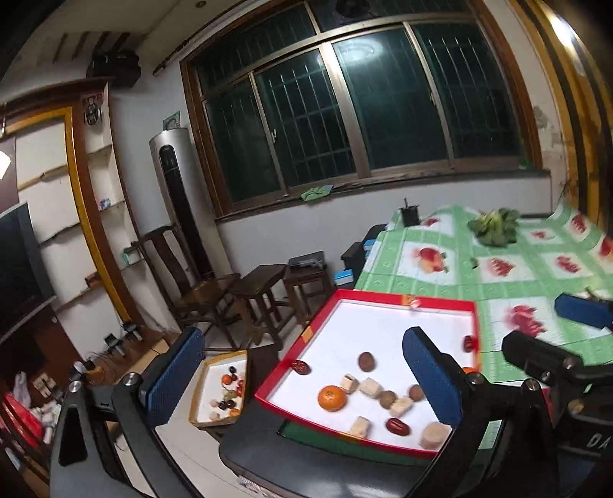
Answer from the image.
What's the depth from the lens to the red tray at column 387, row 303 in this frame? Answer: Roughly 0.39 metres
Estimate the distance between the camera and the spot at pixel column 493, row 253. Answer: Roughly 0.46 metres
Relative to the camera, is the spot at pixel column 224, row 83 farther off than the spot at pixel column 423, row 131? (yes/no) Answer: Yes
